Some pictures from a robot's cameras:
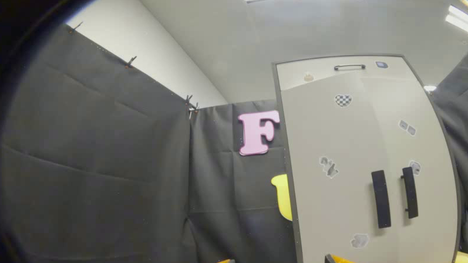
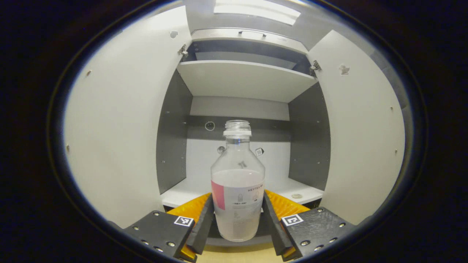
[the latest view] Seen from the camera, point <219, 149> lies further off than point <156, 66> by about 0.32m.
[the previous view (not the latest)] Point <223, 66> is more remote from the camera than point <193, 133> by 1.35m.
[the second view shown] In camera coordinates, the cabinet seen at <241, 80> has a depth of 0.41m.
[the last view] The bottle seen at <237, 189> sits 0.10m from the camera.
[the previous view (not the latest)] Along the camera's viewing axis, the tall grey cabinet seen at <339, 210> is 0.38m out.
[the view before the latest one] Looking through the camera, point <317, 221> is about 0.39m away.
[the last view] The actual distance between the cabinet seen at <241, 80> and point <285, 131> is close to 0.35m.
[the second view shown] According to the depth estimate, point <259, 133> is 0.54m from the camera.
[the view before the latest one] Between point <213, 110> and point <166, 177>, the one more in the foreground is point <166, 177>.
